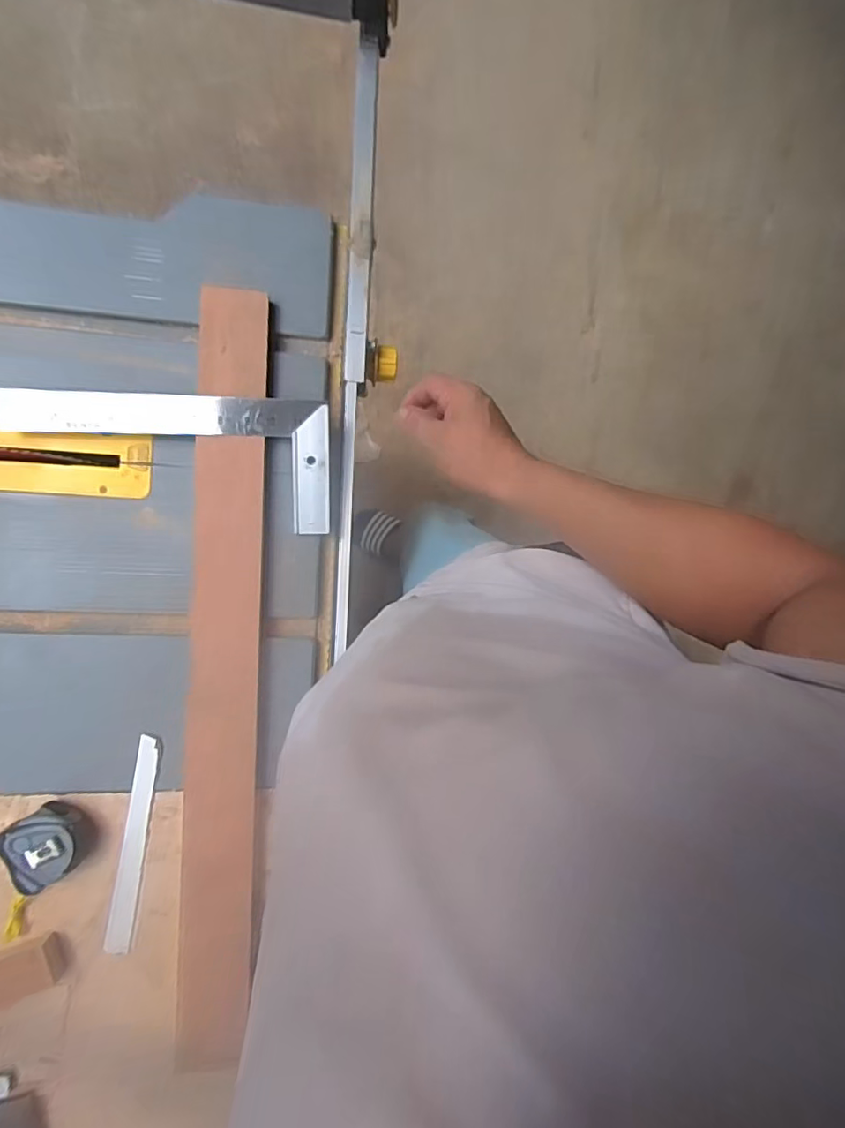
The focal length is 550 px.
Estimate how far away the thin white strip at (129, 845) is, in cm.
54.1
